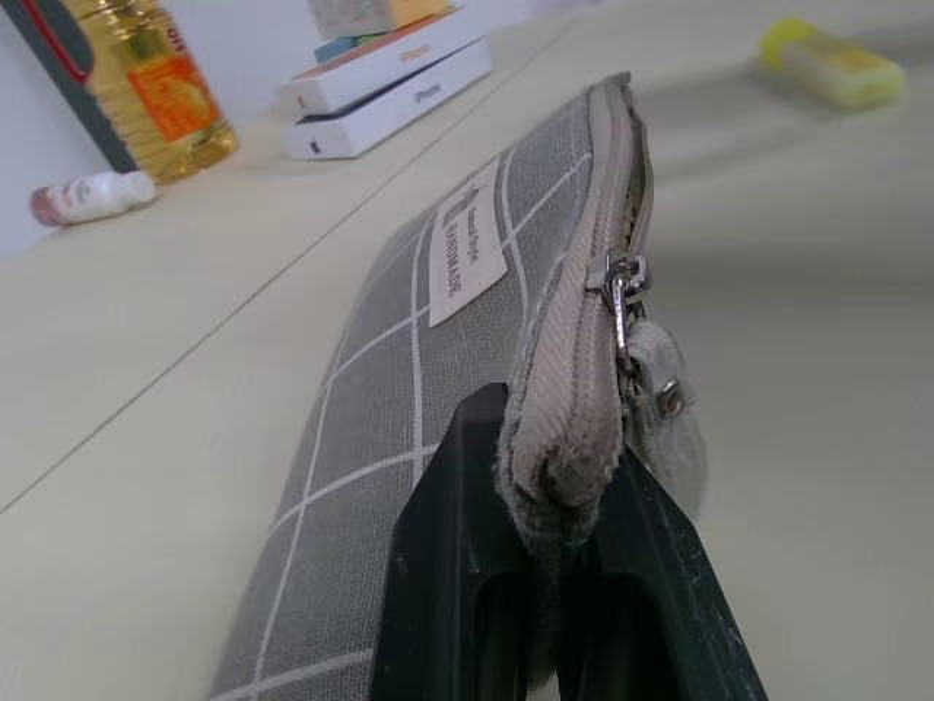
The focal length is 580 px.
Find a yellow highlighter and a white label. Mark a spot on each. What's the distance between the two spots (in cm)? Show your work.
Yellow highlighter: pixel (844, 73), depth: about 26.2 cm
White label: pixel (464, 256), depth: about 15.2 cm
Offset across the image: about 20.2 cm
Depth offset = 26.2 - 15.2 = 11.0 cm
Total distance = sqrt(offset across the image^2 + depth offset^2) = sqrt(20.2^2 + 11.0^2) = 23.0 cm
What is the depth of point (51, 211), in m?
0.530
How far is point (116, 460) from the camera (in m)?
0.219
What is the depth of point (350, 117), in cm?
42.5
